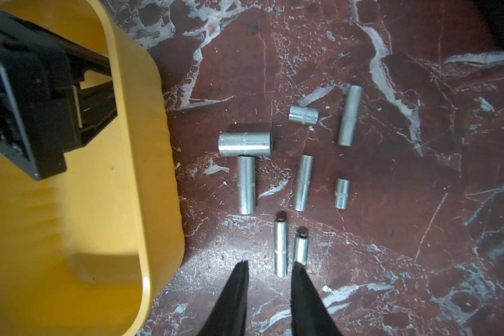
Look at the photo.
**Is the long socket at <350, 112> located at the right of the gripper, in this picture?
a. Yes
b. No**
a

**What advance is still needed to bring the fingertips level with the long socket at <350, 112>?
a. 0.10 m
b. 0.15 m
c. 0.21 m
d. 0.07 m**
a

**Does the hand have to go higher or lower in its camera image to point at the long socket at <350, 112>?
a. up
b. down**
a

